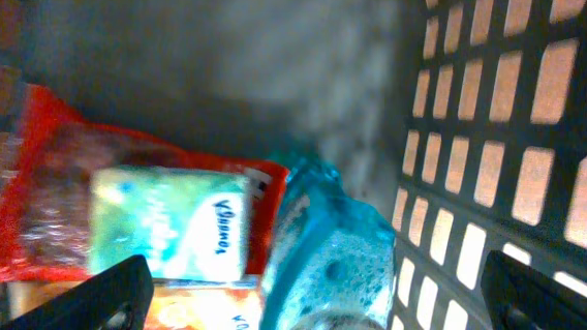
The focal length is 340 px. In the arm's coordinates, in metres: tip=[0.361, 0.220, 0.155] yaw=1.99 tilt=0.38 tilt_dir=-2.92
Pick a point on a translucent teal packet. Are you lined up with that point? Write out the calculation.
Translucent teal packet: at (170, 213)
Going straight down, the gripper lands at: (315, 268)
Gap right in the image ≈ -0.065 m
Gap up in the image ≈ -0.002 m
Image right, in the arm's axes = (cos(yaw), sin(yaw)) = (cos(1.99), sin(1.99)) = (-0.407, 0.913)
Image up, in the arm's axes = (-sin(yaw), cos(yaw)) = (-0.913, -0.407)
Move = gap right · image right + gap up · image up = -0.065 · (-0.407, 0.913) + (-0.002) · (-0.913, -0.407) = (0.028, -0.059) m
Goal = tip + move = (0.361, 0.220) + (0.028, -0.059) = (0.389, 0.161) m
Distance to move = √(0.028² + (-0.059)²) = 0.065 m
Lined up (within 0.02 m)? 0.065 ≥ 0.02, so no
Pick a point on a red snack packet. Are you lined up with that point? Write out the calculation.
Red snack packet: at (51, 117)
Going straight down, the gripper lands at: (315, 268)
Gap right in the image ≈ -0.138 m
Gap up in the image ≈ 0.044 m
Image right, in the arm's axes = (cos(yaw), sin(yaw)) = (cos(1.99), sin(1.99)) = (-0.407, 0.913)
Image up, in the arm's axes = (-sin(yaw), cos(yaw)) = (-0.913, -0.407)
Move = gap right · image right + gap up · image up = -0.138 · (-0.407, 0.913) + 0.044 · (-0.913, -0.407) = (0.016, -0.144) m
Goal = tip + move = (0.361, 0.220) + (0.016, -0.144) = (0.377, 0.076) m
Distance to move = √(0.016² + (-0.144)²) = 0.145 m
Lined up (within 0.02 m)? 0.145 ≥ 0.02, so no
